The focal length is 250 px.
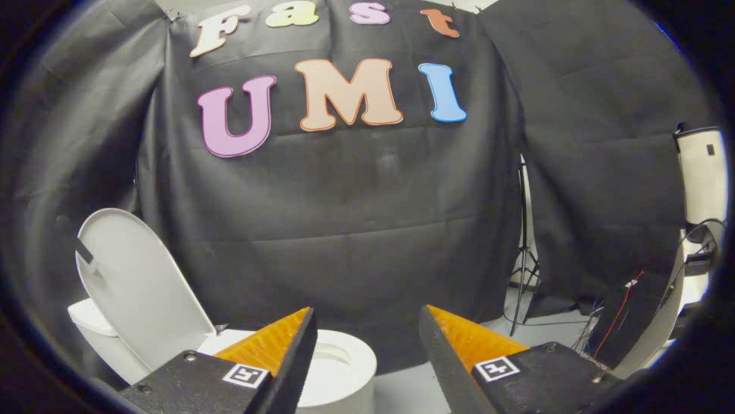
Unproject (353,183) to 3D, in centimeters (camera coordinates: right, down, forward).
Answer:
(-4.0, -7.6, 67.9)

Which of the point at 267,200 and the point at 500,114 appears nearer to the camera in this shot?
the point at 267,200

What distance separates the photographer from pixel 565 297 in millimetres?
742

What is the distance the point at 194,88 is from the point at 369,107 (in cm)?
61.2

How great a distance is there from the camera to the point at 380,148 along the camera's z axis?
69.5cm

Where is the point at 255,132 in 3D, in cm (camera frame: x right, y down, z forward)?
(-32.1, -24.4, 62.0)

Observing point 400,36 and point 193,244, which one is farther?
point 400,36

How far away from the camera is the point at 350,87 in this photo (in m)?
0.669

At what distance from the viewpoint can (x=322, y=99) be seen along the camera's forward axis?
0.654 meters

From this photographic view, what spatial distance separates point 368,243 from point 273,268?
0.284 metres

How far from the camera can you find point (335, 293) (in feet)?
2.203

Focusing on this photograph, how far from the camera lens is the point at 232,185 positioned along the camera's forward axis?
611 millimetres

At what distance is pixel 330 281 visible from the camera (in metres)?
0.668

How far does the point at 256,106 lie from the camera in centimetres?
61.6

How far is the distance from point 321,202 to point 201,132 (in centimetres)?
46.0

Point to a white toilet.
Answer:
[340,385]

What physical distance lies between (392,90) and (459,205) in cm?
47.6

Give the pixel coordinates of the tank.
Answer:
[87,321]

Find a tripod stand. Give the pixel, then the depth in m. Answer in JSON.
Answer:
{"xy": [523, 262], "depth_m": 0.857}
